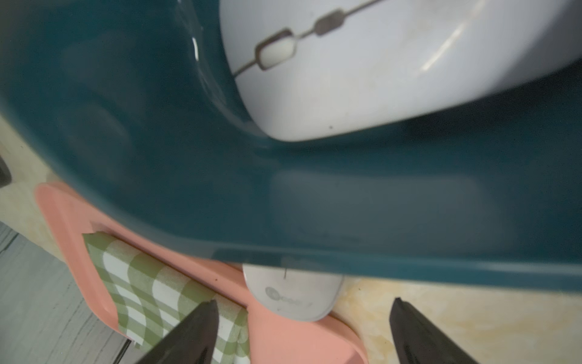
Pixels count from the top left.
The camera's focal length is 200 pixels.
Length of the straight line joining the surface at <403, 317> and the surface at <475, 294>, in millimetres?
Estimated: 55 millimetres.

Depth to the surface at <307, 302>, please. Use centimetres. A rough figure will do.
Estimated at 10 centimetres.

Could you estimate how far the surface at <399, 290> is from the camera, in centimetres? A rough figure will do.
The depth is 12 centimetres.

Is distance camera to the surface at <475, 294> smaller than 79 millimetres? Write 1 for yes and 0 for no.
0

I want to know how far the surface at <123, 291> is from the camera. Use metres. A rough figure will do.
It's 0.19 metres away.

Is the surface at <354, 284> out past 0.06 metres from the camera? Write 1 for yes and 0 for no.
1

